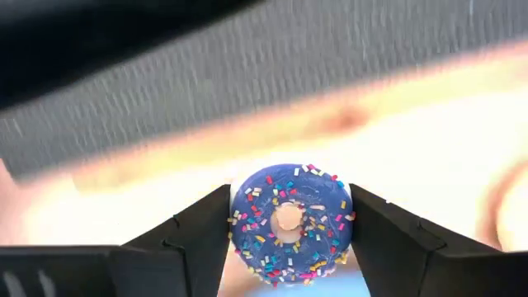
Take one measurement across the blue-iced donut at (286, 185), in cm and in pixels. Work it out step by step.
True span ≈ 4.2 cm
Opposite edges: (231, 227), (352, 221)
Span in pixels = √((352 − 231)² + (227 − 221)²) = 121 px
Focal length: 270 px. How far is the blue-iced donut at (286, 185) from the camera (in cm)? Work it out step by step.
Depth = focal length × true span ÷ span in pixels = 270 × 4.2 ÷ 121 = 9.4 cm
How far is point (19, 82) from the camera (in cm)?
16.3
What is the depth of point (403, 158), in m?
0.17
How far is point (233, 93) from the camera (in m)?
0.16
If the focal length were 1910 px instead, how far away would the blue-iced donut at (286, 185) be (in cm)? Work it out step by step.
Depth = focal length × true span ÷ span in pixels = 1910 × 4.2 ÷ 121 = 66.3 cm
